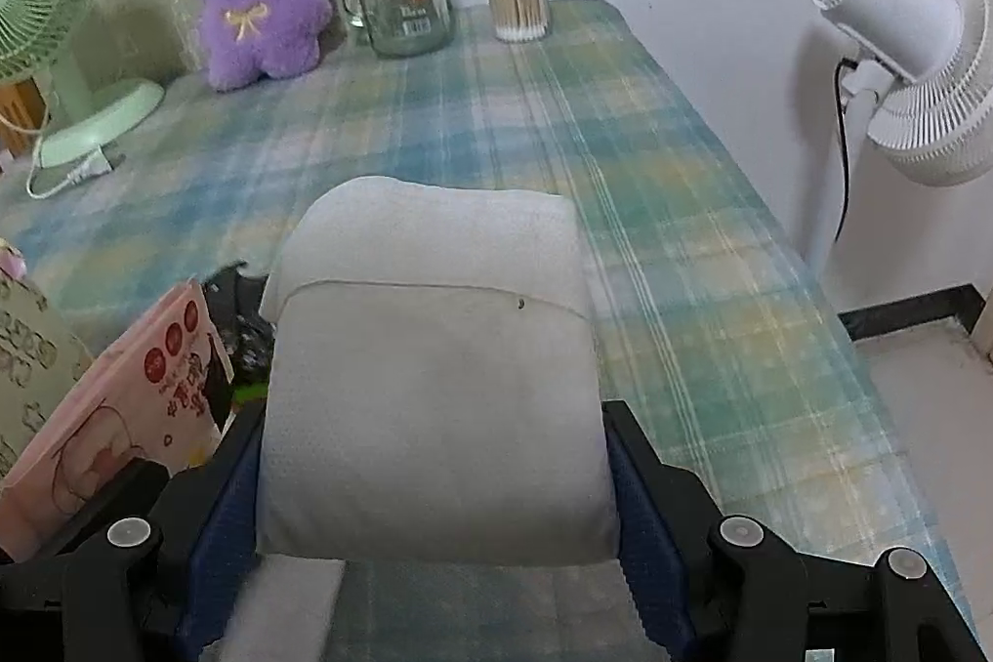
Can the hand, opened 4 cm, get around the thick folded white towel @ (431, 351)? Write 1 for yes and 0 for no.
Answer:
0
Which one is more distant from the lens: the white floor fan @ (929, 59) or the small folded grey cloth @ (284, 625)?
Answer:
the white floor fan
